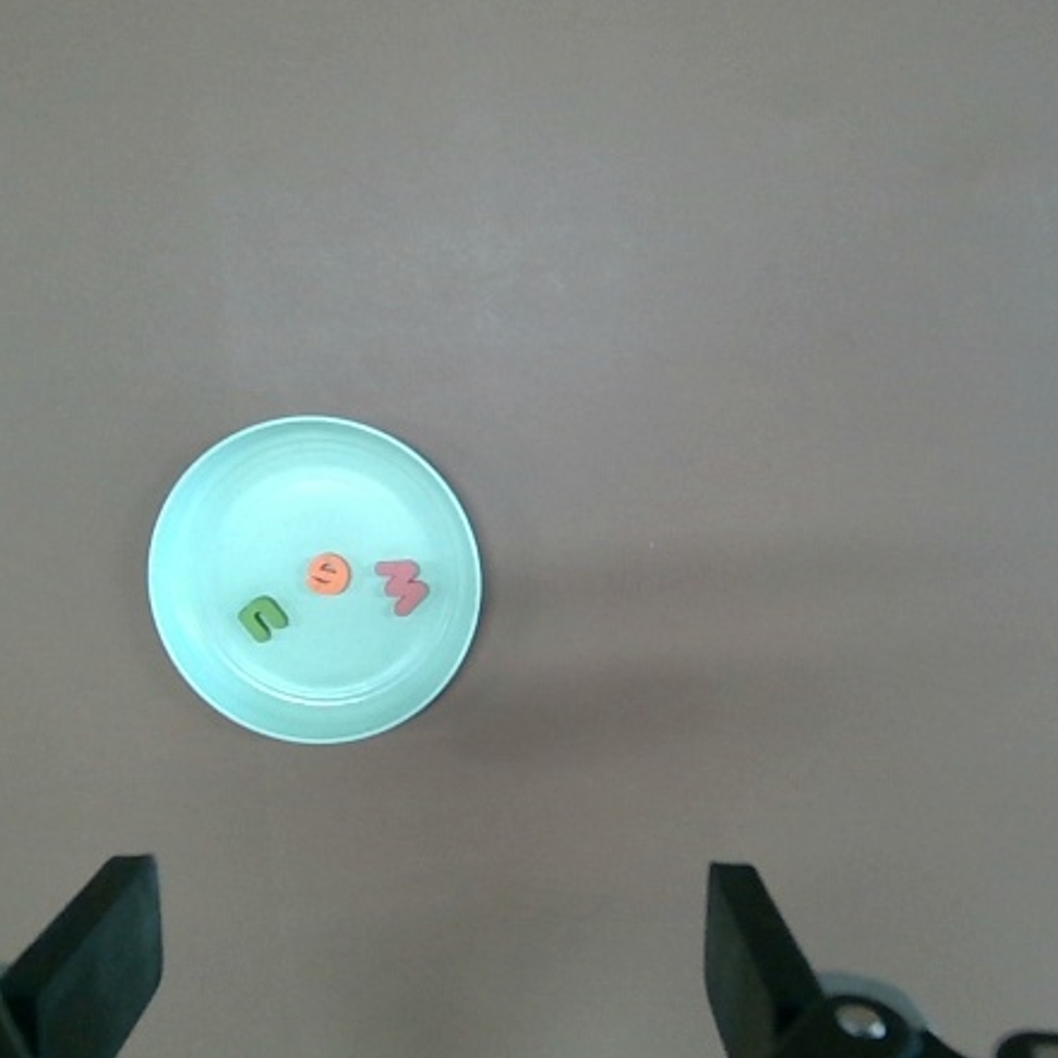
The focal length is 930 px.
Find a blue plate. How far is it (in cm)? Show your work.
Position in the image: (313, 545)
Endpoints: (149, 580), (481, 580)
Size in pixels = 481 − 149 = 332 px
Physical size ≈ 19.7 cm
Depth = focal length × physical size / size in pixels = 930 × 19.7 / 332 = 55.2 cm
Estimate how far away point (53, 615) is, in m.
0.58
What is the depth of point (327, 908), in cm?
60.6
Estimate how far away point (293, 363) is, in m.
0.56
